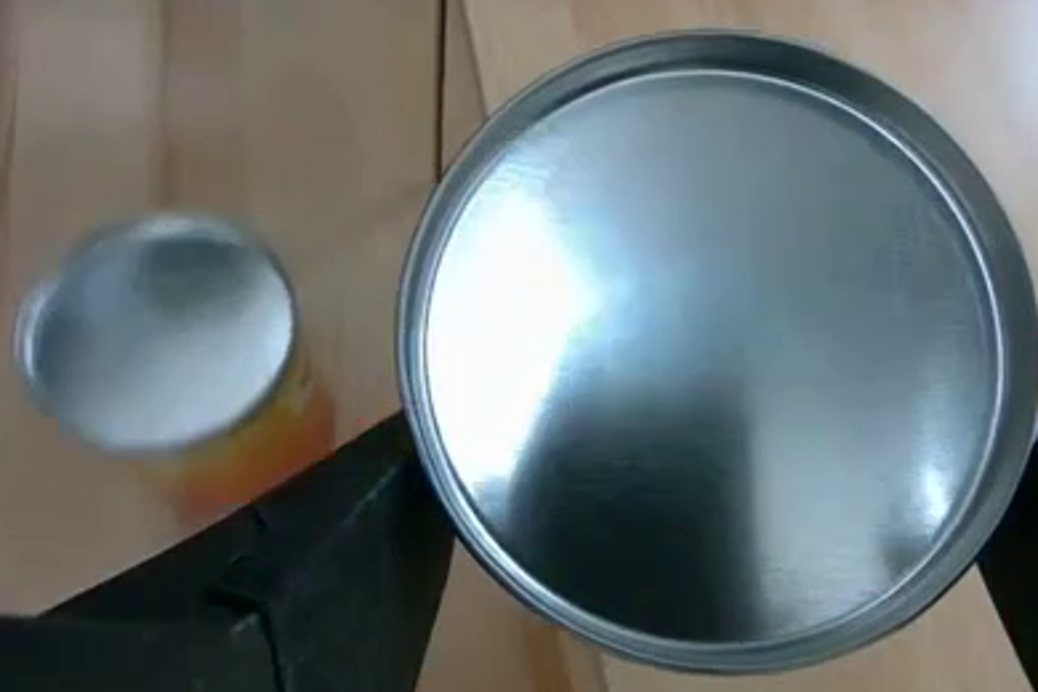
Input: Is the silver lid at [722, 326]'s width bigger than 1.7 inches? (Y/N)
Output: Y
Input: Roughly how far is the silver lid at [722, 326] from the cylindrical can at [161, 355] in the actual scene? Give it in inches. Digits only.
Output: 7.6
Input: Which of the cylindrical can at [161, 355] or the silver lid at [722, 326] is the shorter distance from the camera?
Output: silver lid
